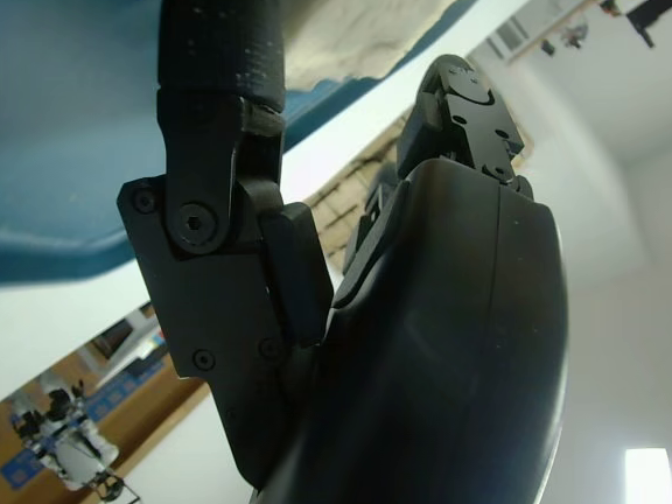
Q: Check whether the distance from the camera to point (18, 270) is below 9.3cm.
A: No
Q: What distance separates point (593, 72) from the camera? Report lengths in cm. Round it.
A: 333cm
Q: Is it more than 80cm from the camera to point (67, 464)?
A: Yes
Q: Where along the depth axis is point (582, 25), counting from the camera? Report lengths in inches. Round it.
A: 123in
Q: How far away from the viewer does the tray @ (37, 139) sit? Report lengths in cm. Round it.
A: 9cm
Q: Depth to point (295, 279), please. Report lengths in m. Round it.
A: 0.08m
